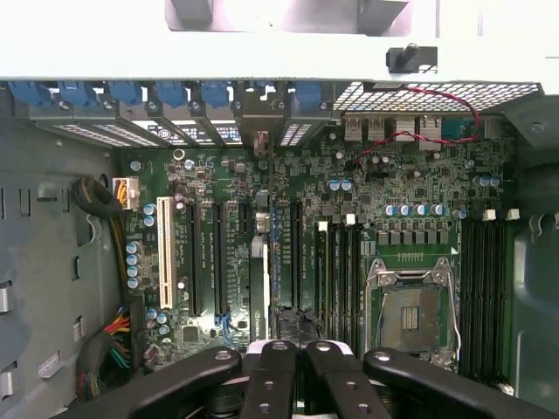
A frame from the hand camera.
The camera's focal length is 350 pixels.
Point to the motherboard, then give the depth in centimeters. x=410, y=175, 28 cm
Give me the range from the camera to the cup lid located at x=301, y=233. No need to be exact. I'd need a view that shows the cup lid, and this one doesn't.
